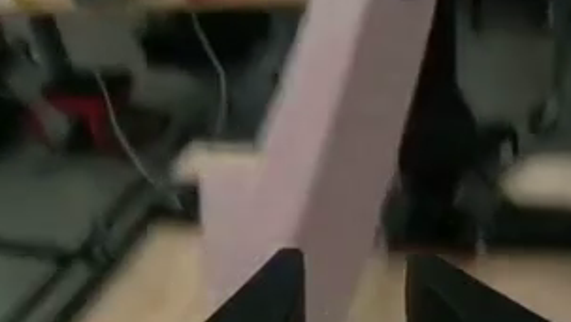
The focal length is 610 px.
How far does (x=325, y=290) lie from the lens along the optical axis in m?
0.261

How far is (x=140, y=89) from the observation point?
10.526 feet

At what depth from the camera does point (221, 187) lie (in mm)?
268

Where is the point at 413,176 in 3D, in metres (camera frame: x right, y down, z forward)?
(0.130, 0.016, 0.614)

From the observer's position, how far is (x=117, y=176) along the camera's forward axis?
9.204 ft

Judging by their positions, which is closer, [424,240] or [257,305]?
[257,305]

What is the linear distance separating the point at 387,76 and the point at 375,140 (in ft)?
0.090

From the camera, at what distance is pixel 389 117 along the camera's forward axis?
0.263 meters

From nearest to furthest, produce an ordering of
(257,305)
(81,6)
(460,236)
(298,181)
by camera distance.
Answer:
(257,305)
(298,181)
(460,236)
(81,6)

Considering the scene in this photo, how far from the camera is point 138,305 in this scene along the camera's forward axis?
684 mm

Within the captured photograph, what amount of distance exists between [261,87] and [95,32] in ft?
3.040

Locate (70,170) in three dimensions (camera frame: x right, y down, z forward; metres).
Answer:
(-1.023, 0.047, 2.938)

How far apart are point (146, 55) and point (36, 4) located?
0.597m

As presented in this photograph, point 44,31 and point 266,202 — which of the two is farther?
point 44,31

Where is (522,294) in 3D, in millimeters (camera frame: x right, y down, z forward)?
(239, 135, 602)

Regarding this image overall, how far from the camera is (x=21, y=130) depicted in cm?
339.8

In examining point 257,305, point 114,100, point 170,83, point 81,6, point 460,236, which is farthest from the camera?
point 170,83

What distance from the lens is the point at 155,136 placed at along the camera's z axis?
3.030 m

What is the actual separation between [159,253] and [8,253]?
6.339 feet

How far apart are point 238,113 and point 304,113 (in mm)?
2854

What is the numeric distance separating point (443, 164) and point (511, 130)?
29.0cm

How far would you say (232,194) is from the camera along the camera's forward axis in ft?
0.862

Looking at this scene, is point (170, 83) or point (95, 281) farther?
point (170, 83)
